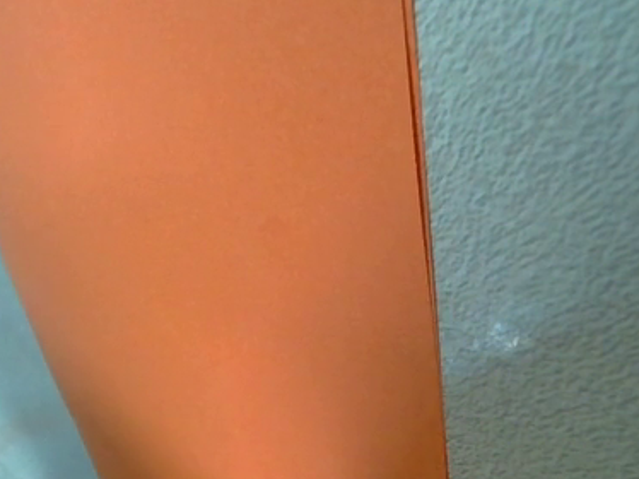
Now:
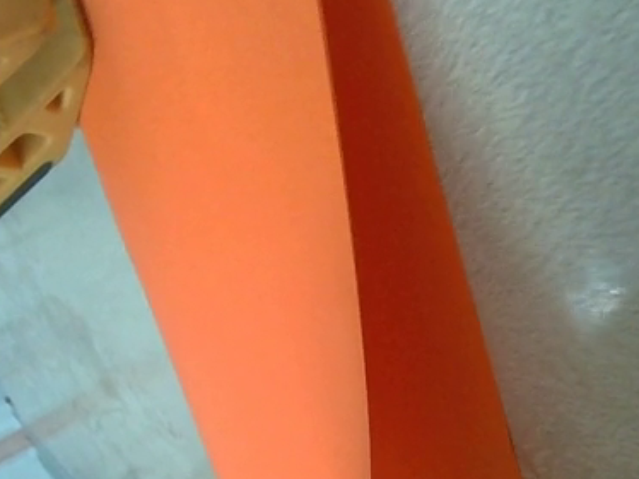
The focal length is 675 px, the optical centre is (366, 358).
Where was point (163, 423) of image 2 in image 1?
out of view
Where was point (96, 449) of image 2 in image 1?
out of view
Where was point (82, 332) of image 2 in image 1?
out of view
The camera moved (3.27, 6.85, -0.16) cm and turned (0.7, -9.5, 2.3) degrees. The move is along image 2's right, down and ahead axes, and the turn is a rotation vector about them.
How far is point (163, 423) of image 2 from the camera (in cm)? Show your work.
Same point in image 1: out of view, so can't triangulate
Depth ≈ 22.3 cm
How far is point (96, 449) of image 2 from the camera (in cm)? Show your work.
Same point in image 1: out of view, so can't triangulate
Depth ≈ 37.0 cm
